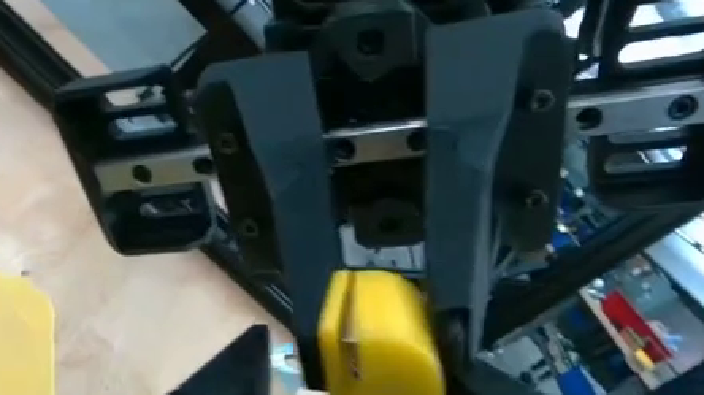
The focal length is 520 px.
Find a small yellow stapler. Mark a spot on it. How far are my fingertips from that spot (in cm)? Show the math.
Where the fingertips would meet: at (332, 342), depth ≈ 11.0 cm
Small yellow stapler: at (376, 376), depth ≈ 7.7 cm
Forward = object depth - fingertip depth = 7.7 - 11.0 = -3.3 cm
Right of the fingertips ≈ 0.4 cm
Down from the fingertips ≈ -0.1 cm
Total distance = √(forward² + right² + down²) = √((-3.3)² + 0.4² + (-0.1)²) = 3.3 cm
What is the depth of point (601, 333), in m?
4.204
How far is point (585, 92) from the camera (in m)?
0.131
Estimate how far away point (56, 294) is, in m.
0.377
